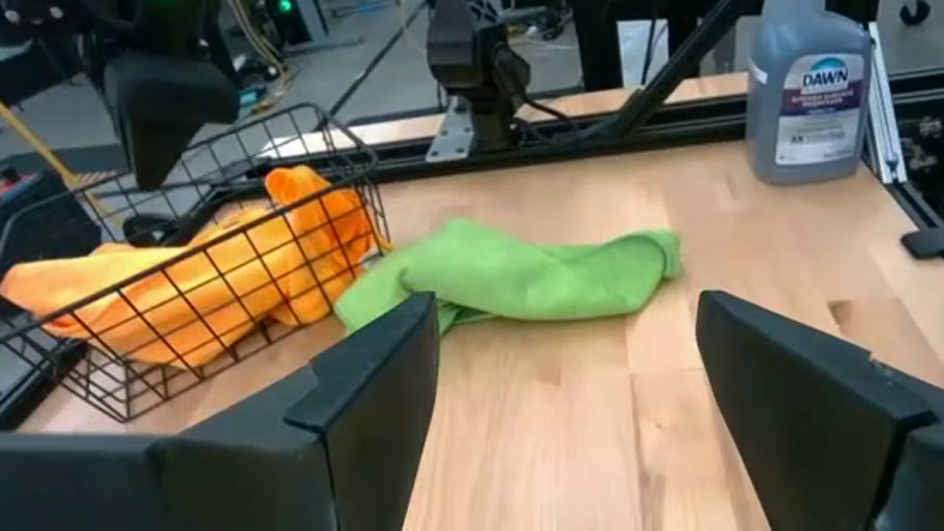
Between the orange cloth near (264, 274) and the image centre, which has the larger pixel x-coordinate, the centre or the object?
The centre

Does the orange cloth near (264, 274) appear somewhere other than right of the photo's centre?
Yes

